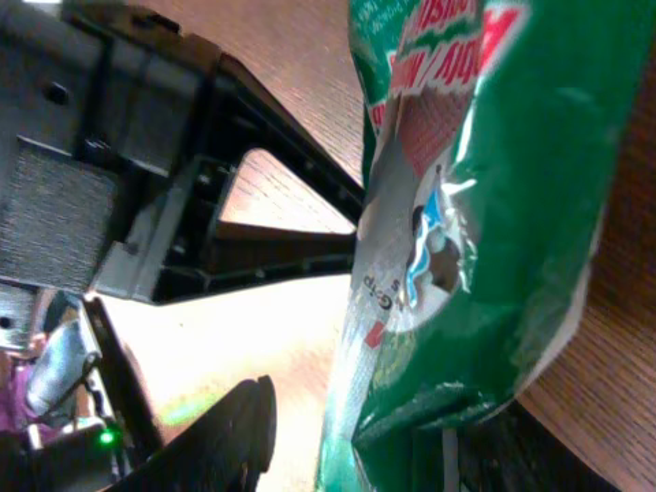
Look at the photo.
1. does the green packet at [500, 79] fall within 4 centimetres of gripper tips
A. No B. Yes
A
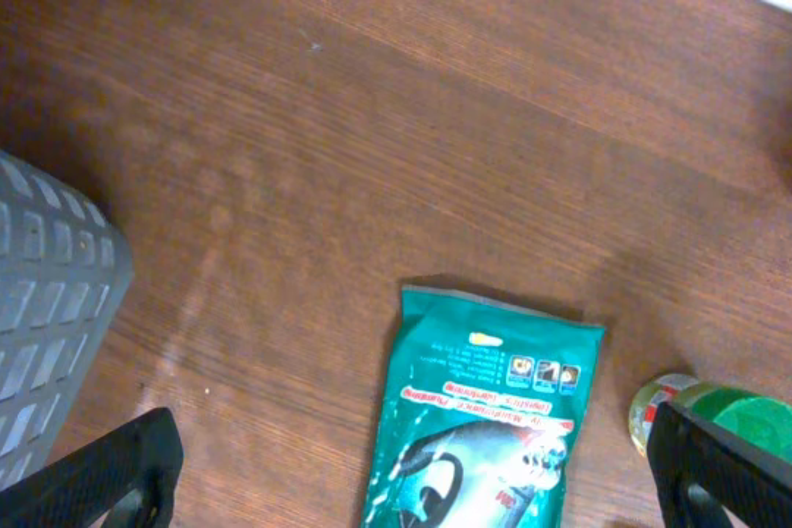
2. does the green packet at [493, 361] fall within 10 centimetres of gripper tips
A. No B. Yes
A
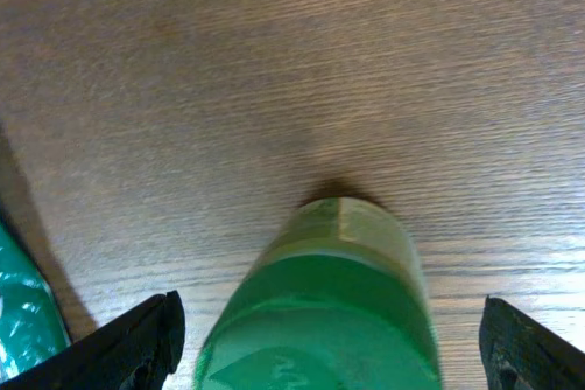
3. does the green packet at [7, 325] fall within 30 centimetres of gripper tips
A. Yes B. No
A
